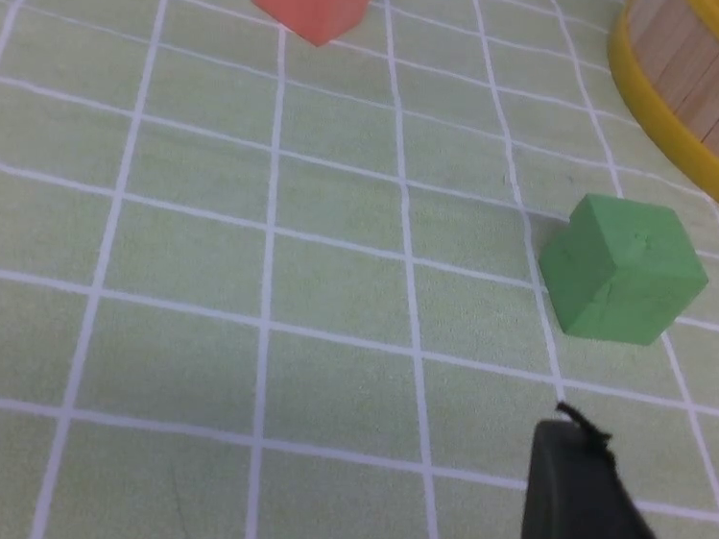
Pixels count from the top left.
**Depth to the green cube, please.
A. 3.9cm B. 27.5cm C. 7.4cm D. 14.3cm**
B. 27.5cm

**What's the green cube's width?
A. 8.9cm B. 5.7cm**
B. 5.7cm

